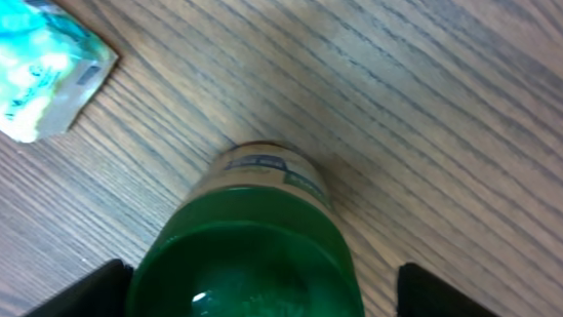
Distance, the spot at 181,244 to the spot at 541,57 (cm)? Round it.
17 centimetres
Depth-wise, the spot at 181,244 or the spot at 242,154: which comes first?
the spot at 181,244
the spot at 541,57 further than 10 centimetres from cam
yes
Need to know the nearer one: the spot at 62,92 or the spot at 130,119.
the spot at 62,92
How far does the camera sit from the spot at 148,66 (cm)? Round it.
15 centimetres
